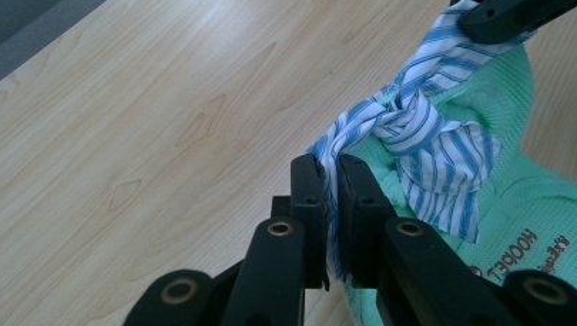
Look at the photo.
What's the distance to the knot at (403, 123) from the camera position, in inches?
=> 3.9
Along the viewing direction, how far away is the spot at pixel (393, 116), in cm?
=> 9.9
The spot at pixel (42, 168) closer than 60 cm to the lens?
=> Yes
